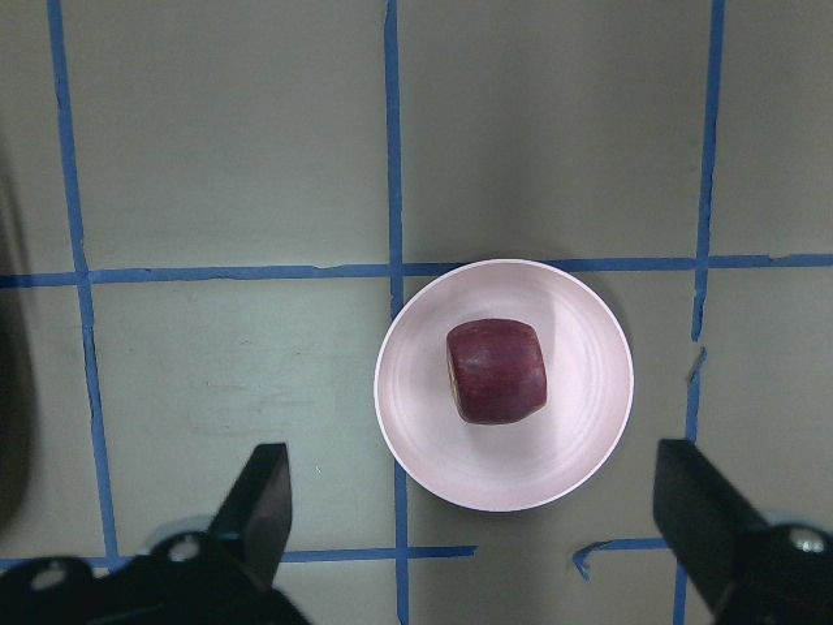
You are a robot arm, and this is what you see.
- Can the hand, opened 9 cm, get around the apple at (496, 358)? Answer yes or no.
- yes
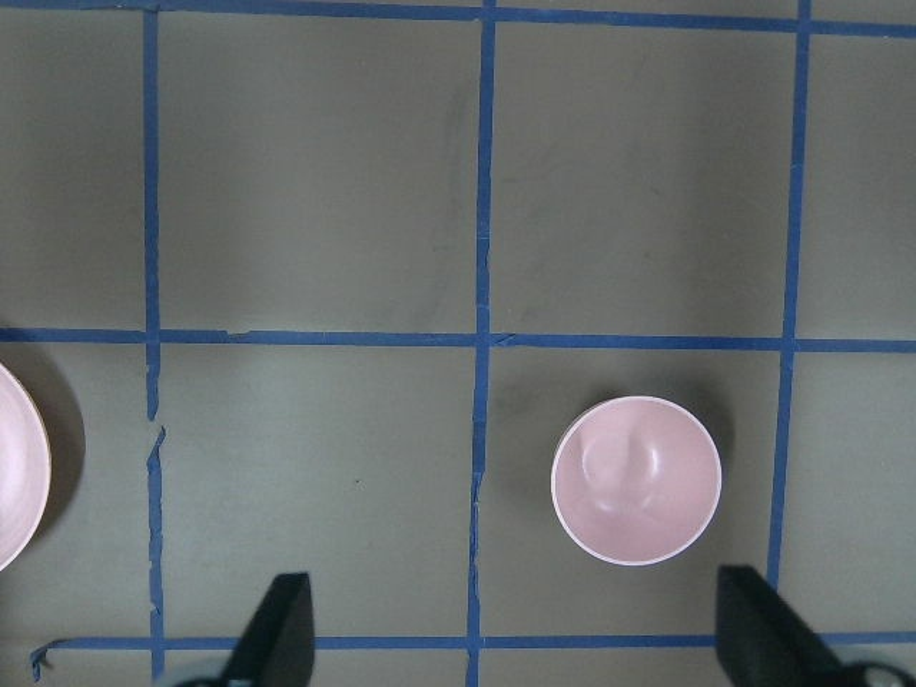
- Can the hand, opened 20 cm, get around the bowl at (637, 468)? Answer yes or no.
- yes
